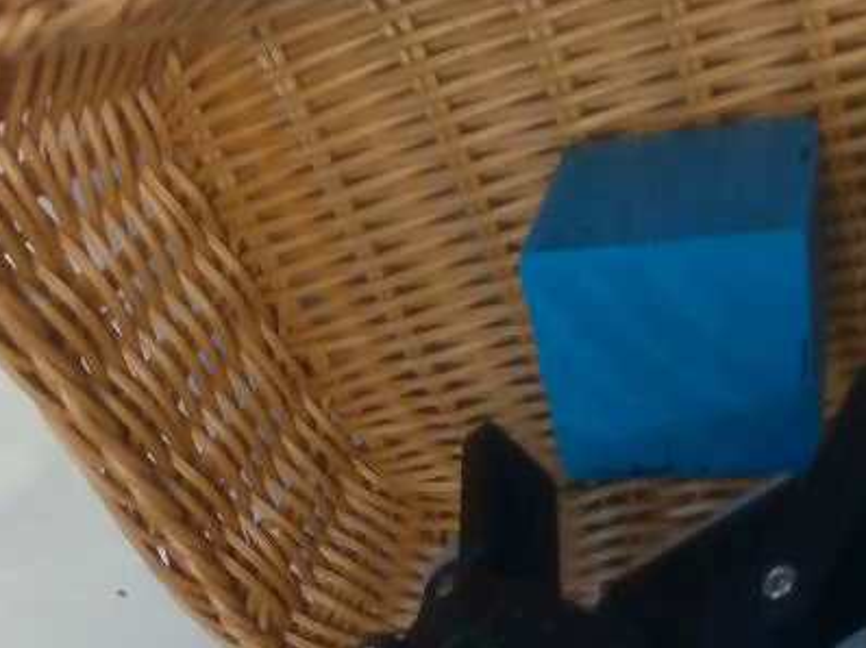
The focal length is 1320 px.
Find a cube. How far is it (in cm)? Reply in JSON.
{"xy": [677, 296], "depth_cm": 22.7}
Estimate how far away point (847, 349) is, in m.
0.286
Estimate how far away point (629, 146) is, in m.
0.263
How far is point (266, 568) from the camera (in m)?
0.319
